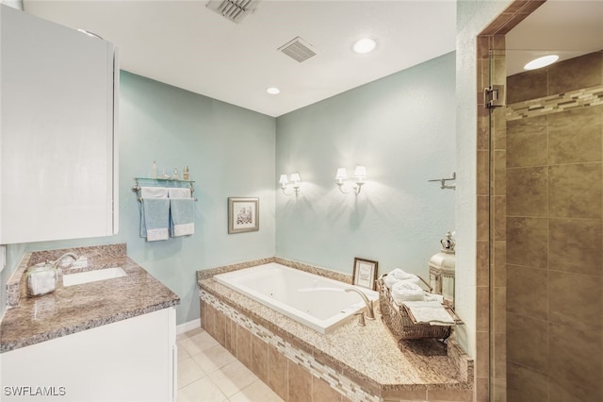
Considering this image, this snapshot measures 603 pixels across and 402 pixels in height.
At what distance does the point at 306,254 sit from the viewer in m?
3.15

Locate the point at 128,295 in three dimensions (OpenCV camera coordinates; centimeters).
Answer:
(-92, 50, 128)

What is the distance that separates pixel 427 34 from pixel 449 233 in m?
1.46

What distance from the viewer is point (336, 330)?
67.8 inches

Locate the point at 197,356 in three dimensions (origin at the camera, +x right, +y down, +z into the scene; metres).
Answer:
(-0.99, 1.48, 2.30)

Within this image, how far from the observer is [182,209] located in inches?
103

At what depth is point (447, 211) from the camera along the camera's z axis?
6.61ft

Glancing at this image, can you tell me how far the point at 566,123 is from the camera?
1.40 m

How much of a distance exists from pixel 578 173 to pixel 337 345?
1734 mm

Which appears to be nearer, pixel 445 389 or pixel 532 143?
pixel 445 389

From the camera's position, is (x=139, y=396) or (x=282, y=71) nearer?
(x=139, y=396)

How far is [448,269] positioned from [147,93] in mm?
3108

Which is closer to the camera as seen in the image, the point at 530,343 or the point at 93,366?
the point at 93,366

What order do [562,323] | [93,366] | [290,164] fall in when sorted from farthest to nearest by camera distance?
[290,164] > [562,323] > [93,366]

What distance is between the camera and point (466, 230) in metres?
1.25

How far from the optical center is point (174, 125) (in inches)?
105

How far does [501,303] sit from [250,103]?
305cm

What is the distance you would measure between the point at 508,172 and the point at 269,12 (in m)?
1.70

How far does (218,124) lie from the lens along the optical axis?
299 centimetres

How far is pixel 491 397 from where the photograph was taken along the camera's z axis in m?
1.18

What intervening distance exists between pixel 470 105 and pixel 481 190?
44 cm

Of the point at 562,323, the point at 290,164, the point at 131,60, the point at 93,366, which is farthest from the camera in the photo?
the point at 290,164

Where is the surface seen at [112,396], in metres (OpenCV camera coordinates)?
(-0.84, 0.87, 1.07)
